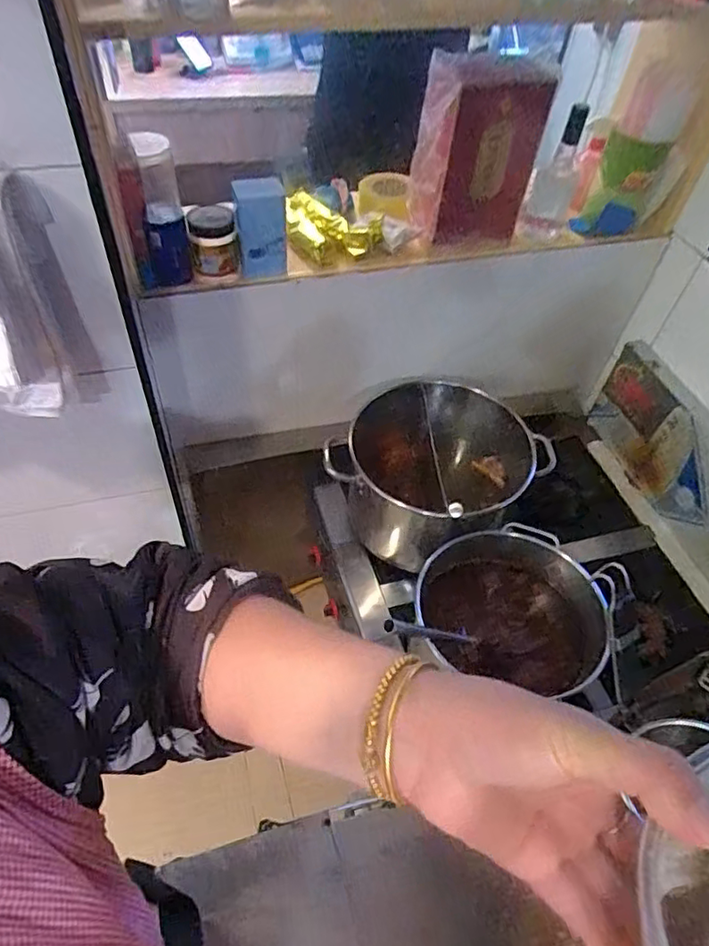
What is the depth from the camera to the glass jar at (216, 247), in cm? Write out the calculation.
Edges: (207, 205), (218, 281)
Physical size across the line of sight ≈ 13.4 cm
Apparent size = √((218 − 207)² + (281 − 205)²) = 77 px
Focal length ≈ 590 px
Depth = focal length × physical size / apparent size = 590 × 13.4 / 77 = 102.7 cm
